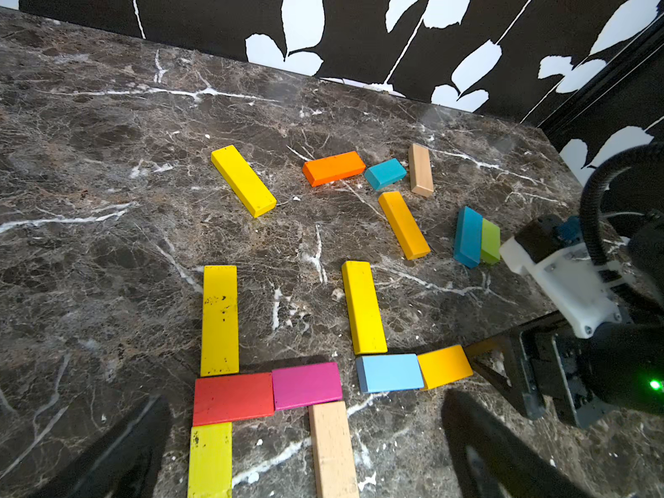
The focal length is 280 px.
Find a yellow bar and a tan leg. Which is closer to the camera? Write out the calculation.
Yellow bar: at (219, 320), depth ≈ 24.1 cm
Tan leg: at (333, 453), depth ≈ 21.8 cm
Depths: 21.8 < 24.1
Closer to the camera: tan leg
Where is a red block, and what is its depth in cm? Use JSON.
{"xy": [233, 399], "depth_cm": 21.6}
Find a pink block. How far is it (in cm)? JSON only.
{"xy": [306, 386], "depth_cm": 23.5}
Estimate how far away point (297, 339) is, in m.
0.268
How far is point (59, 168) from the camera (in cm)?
28.1
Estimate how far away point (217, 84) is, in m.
0.411
